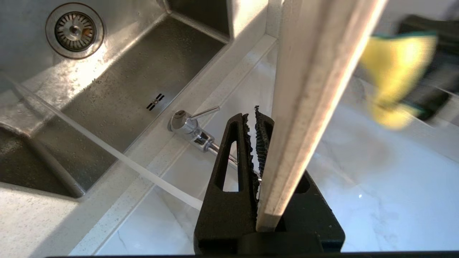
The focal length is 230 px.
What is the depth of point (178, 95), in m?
0.533
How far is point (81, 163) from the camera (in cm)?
48.0
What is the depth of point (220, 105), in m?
0.646
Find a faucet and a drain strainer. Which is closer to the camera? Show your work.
Faucet: pixel (182, 124), depth ~ 52.2 cm
Drain strainer: pixel (74, 22), depth ~ 45.4 cm
Depths: 45.4 < 52.2
Closer: drain strainer
